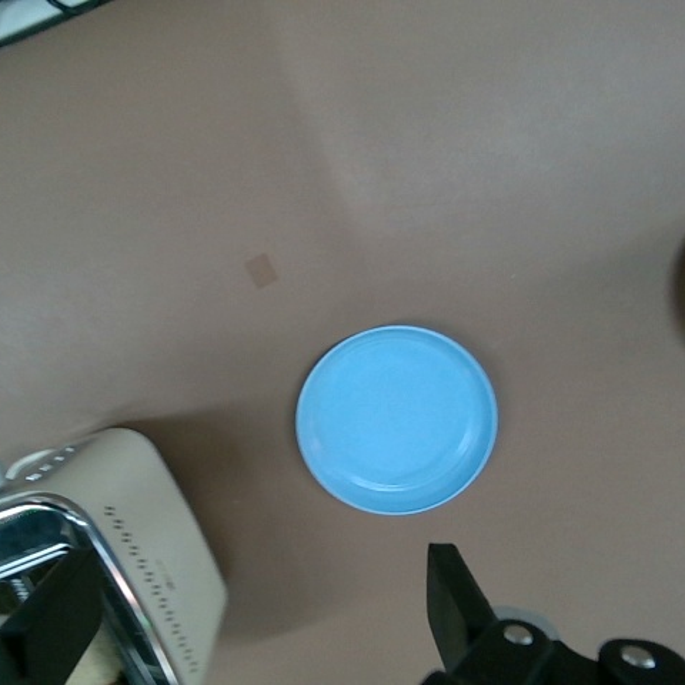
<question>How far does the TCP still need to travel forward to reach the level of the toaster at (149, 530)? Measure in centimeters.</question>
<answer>31.8 cm.</answer>
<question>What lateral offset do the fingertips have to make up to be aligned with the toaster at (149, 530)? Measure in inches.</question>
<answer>5.0 in to the left.</answer>
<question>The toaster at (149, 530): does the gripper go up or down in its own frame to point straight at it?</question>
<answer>Down.</answer>
